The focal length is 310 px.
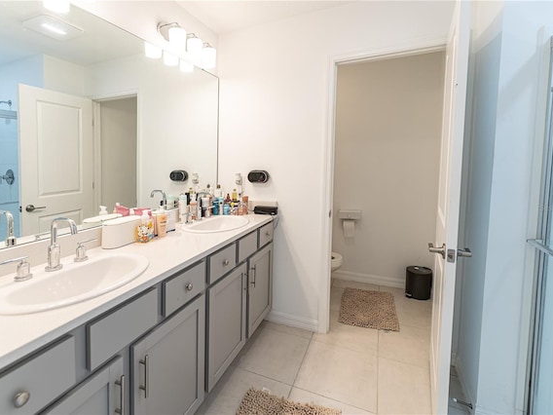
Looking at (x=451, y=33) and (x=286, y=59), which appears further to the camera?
(x=286, y=59)

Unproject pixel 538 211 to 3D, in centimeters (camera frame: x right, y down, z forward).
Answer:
(114, 2, 141)

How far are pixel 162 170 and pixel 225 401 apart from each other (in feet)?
4.75

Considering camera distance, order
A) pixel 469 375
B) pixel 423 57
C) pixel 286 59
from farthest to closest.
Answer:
pixel 423 57 > pixel 286 59 > pixel 469 375

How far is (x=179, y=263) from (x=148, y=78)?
1289mm

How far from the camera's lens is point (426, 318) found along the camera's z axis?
103 inches

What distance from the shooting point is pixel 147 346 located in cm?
108

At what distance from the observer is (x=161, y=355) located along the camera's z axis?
1164 millimetres

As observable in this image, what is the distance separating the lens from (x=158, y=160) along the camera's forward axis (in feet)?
6.69

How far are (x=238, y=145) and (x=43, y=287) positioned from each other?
1.73 metres

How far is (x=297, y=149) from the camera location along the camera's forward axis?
91.6 inches

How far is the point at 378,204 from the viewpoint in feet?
10.8

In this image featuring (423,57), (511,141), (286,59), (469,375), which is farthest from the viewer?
(423,57)

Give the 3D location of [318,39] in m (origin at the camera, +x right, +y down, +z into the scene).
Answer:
(0.30, -1.19, 2.20)

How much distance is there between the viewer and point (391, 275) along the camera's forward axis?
10.8 ft

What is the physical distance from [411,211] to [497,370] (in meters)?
1.84

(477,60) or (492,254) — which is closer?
(492,254)

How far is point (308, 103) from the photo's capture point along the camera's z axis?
2.26m

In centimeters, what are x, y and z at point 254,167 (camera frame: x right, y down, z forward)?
(-18, -32, 247)

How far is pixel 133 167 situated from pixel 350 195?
228cm

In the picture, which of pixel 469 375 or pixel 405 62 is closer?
pixel 469 375

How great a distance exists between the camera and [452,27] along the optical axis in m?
1.63

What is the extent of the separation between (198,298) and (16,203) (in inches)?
33.3
